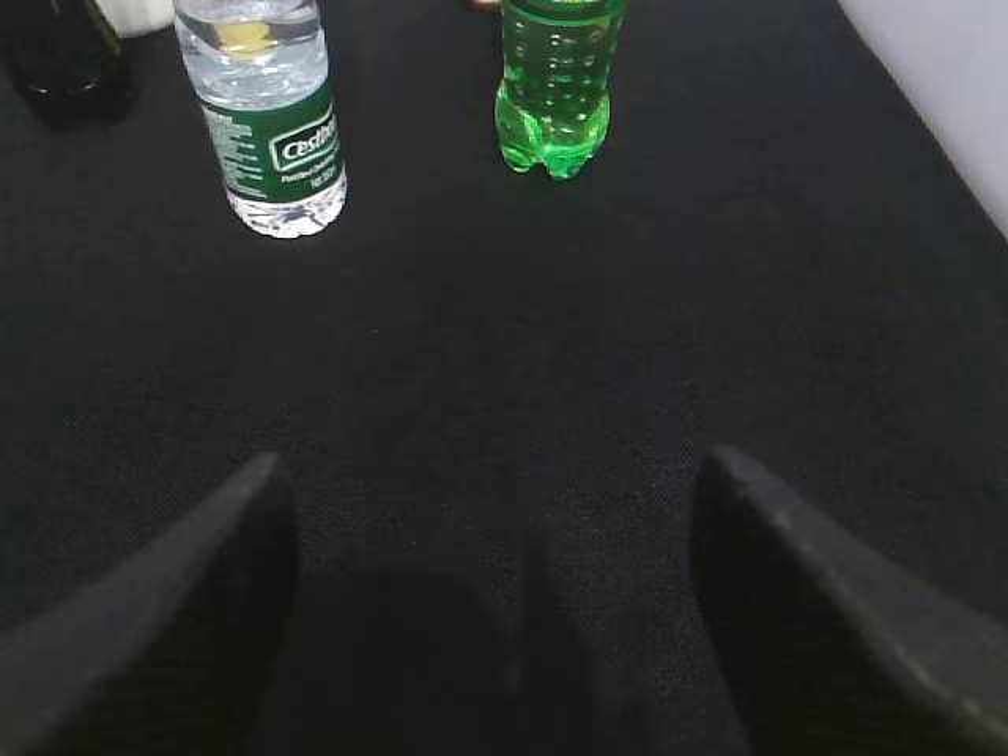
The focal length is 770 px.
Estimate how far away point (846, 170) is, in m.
0.416
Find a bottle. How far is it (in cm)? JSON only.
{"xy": [254, 54], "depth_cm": 29.1}
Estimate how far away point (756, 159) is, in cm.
42.0
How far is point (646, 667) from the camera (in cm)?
25.8
